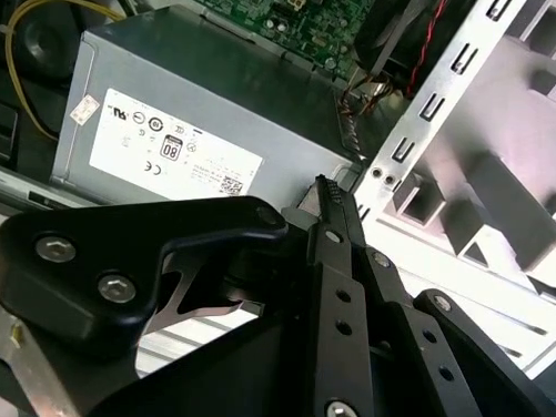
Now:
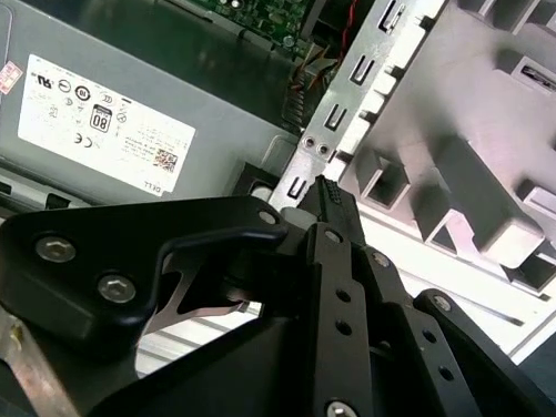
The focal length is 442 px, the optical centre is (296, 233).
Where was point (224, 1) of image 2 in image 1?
[271, 25]
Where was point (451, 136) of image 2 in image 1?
[483, 153]
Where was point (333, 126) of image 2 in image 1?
[400, 158]
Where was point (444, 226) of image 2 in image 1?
[475, 240]
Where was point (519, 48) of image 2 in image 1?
[555, 70]
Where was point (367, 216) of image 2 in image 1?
[403, 232]
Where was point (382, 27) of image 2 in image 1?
[454, 68]
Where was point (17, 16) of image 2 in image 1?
[99, 53]
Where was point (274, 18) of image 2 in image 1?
[317, 40]
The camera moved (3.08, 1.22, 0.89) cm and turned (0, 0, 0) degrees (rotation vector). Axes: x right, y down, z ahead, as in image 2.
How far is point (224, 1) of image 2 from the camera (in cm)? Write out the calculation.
Match in image 1: (271, 25)
Lens distortion: small
Corrected for the turn = (271, 25) rotated by (0, 0, 0) degrees = (271, 25)
Parallax in x = 271 - 224 = 47 px
Pixels from centre = 271 - 296 = -25 px
Depth = (focal length * move right - pixels from centre * move ahead) / parallax = (442 * 3.08 - (-25) * 0.89) / 47 = (1361.36 - (-22.25)) / 47 = 1383.61 / 47 = 29.4 cm
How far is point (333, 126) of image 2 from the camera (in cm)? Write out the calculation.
Match in image 1: (400, 158)
Lens distortion: small
Corrected for the turn = (400, 158) rotated by (0, 0, 0) degrees = (400, 158)
Parallax in x = 400 - 333 = 67 px
Pixels from centre = 400 - 296 = 104 px
Depth = (focal length * move right - pixels from centre * move ahead) / parallax = (442 * 3.08 - 104 * 0.89) / 67 = (1361.36 - 92.56) / 67 = 1268.8 / 67 = 18.9 cm
